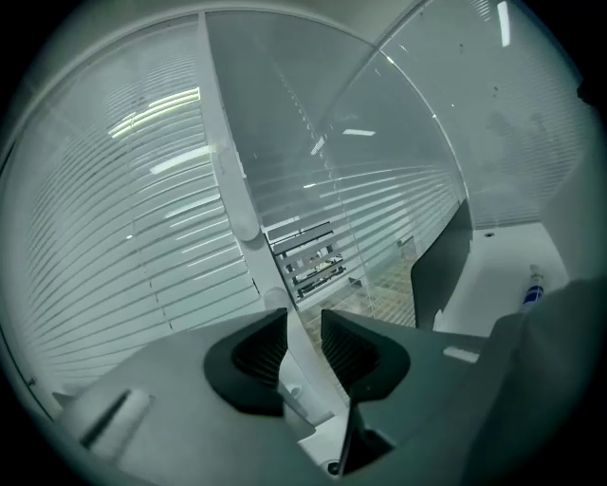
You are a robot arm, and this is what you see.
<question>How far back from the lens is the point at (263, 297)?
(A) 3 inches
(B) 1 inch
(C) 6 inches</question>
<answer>C</answer>
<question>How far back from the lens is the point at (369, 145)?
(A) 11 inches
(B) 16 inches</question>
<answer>A</answer>
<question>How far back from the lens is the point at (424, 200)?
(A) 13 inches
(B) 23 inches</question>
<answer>A</answer>
